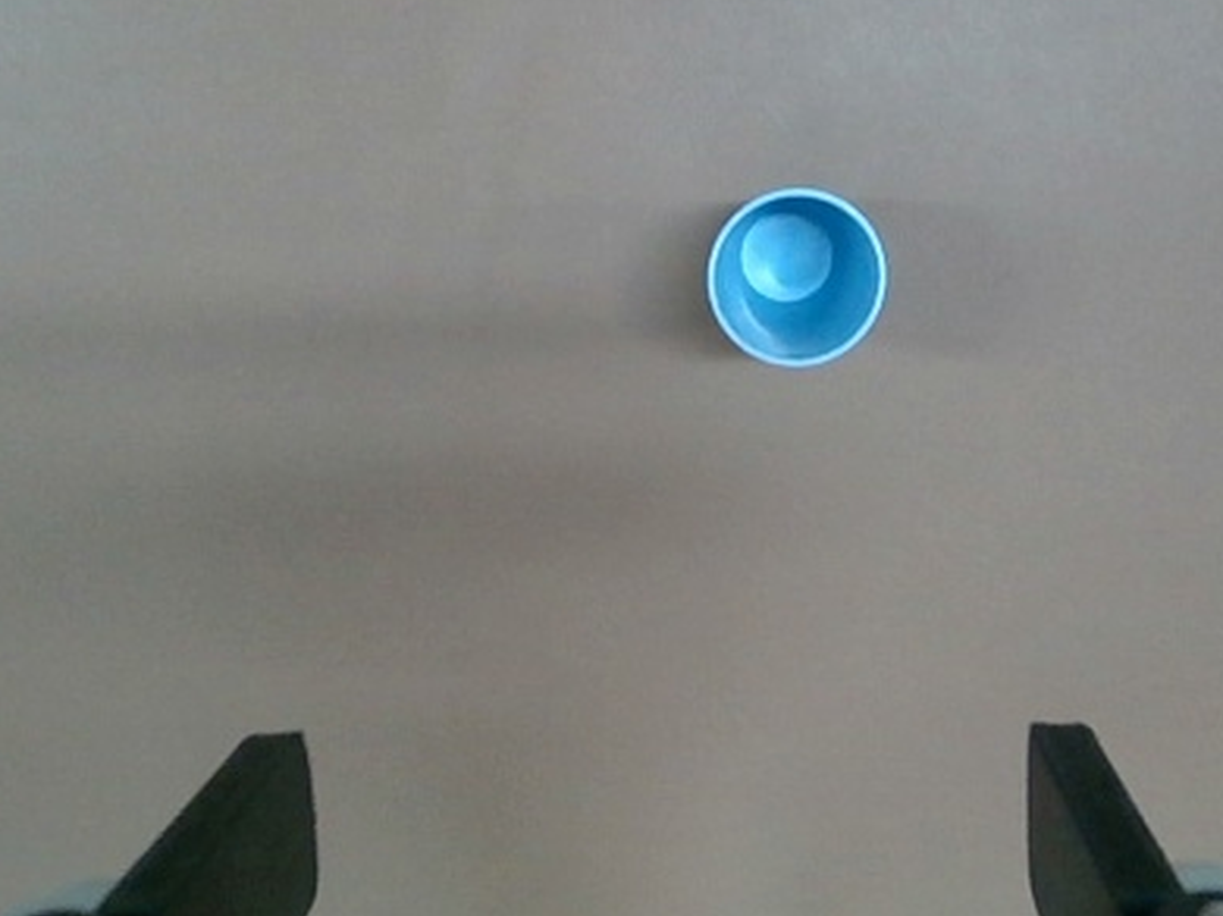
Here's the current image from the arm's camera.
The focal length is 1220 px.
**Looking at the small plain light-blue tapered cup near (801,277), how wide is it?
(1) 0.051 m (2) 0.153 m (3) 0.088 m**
(3)

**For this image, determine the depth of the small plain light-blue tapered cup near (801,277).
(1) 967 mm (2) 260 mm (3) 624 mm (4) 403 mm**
(3)

